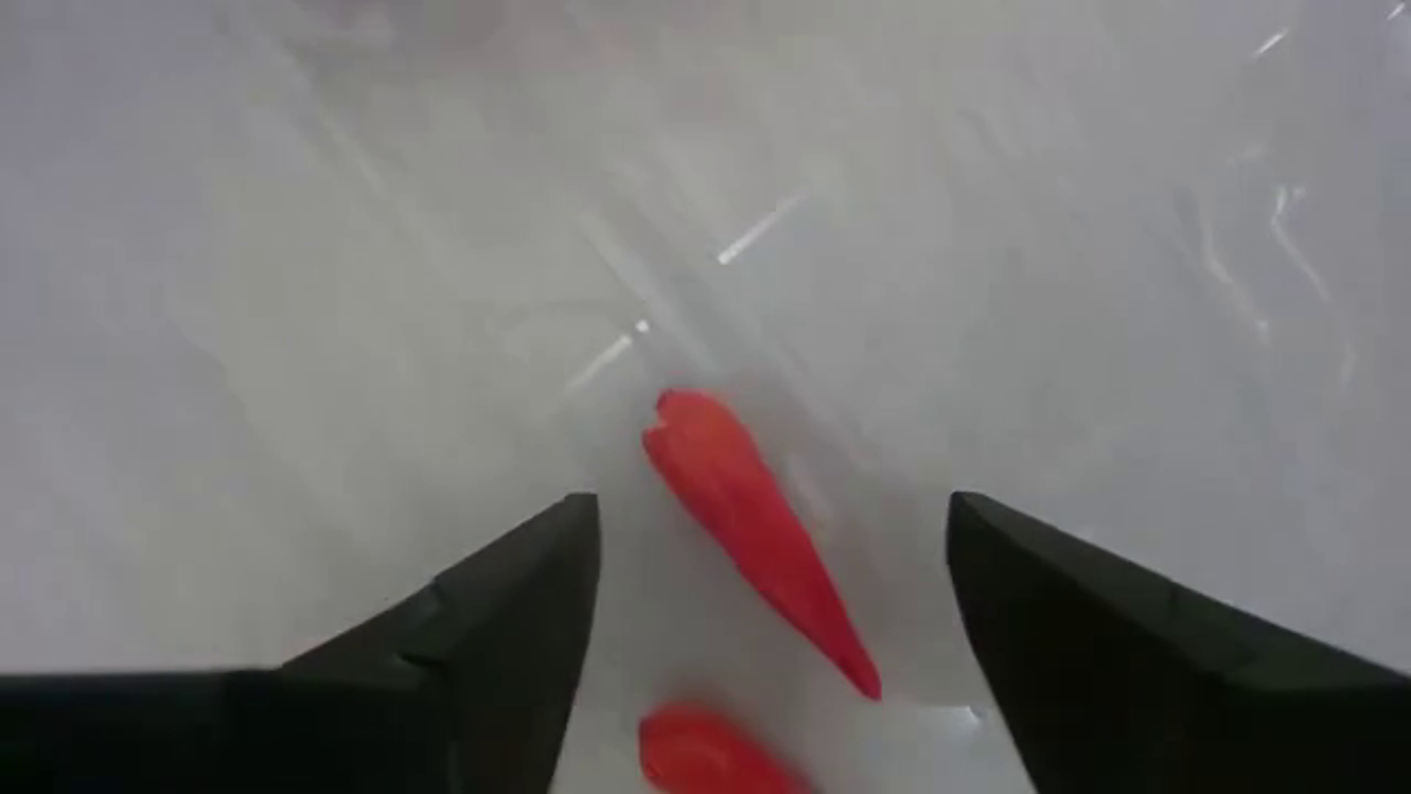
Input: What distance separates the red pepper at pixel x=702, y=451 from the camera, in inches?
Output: 4.4 inches
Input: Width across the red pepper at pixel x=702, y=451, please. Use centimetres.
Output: 1.2 centimetres
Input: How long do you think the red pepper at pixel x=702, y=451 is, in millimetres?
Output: 59 millimetres
